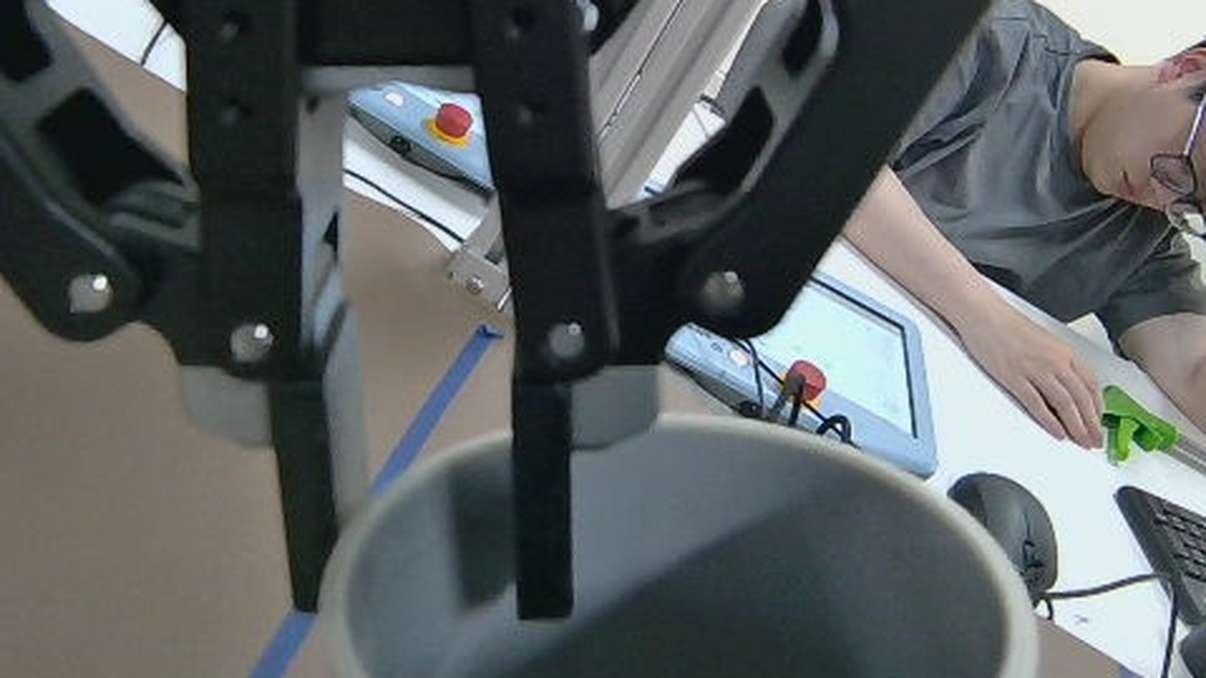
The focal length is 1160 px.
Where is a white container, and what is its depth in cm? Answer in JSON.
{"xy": [796, 621], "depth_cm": 18.1}
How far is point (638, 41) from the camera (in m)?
0.549
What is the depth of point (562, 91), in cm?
12.7
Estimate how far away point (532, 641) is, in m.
0.183
